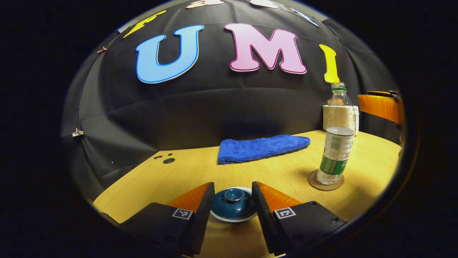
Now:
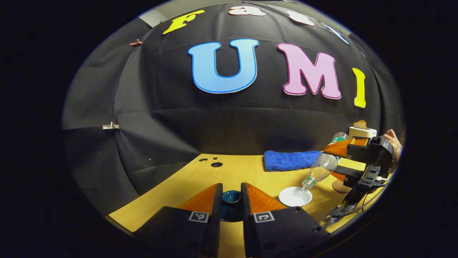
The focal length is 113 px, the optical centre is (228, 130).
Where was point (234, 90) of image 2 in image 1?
[174, 76]
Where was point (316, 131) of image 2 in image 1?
[280, 112]
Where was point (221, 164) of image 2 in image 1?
[173, 160]
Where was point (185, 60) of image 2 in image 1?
[133, 56]
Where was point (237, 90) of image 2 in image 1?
[177, 75]
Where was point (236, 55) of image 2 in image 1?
[178, 42]
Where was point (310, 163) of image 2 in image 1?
[275, 150]
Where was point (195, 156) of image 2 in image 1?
[152, 155]
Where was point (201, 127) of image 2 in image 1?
[150, 122]
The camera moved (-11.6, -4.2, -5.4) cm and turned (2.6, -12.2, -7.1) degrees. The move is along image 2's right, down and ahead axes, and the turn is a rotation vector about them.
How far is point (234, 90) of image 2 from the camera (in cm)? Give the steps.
In image 1: (174, 76)
Lens distortion: too large to triangulate
Depth by eye ≈ 42.8 cm
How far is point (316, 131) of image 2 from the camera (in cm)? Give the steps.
In image 1: (280, 112)
Lens distortion: too large to triangulate
Depth by eye ≈ 43.6 cm
